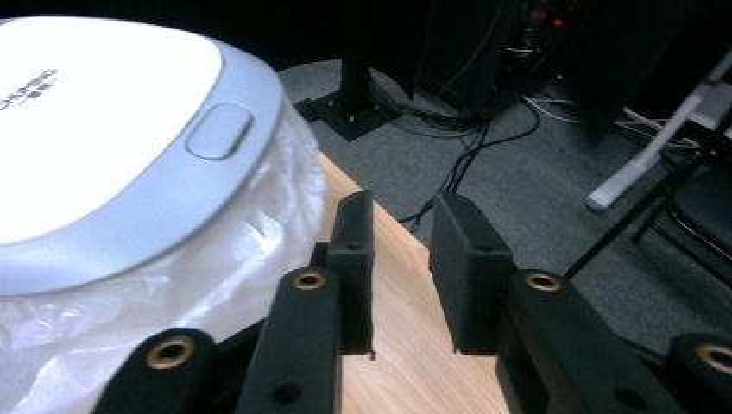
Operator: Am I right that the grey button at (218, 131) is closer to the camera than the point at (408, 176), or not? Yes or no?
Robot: Yes.
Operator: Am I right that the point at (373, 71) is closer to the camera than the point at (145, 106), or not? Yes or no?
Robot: No.
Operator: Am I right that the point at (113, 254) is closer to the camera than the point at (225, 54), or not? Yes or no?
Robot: Yes.
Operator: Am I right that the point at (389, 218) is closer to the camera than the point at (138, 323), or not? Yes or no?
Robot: No.
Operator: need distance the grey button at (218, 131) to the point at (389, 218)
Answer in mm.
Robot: Approximately 318 millimetres.
